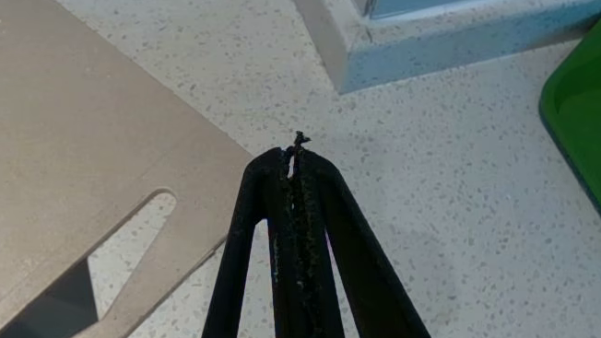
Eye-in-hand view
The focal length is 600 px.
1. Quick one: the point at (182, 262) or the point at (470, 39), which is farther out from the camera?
The point at (470, 39).
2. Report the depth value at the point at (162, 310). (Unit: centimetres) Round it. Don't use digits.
Thirty centimetres.
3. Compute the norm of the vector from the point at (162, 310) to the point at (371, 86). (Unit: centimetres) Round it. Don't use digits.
Nineteen centimetres.
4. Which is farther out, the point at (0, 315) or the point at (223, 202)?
The point at (223, 202).
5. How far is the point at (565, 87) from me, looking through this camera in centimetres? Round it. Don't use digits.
Thirty-eight centimetres.
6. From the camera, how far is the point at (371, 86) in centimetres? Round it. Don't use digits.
Thirty-eight centimetres.
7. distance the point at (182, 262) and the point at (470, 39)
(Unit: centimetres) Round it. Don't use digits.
Twenty-two centimetres.
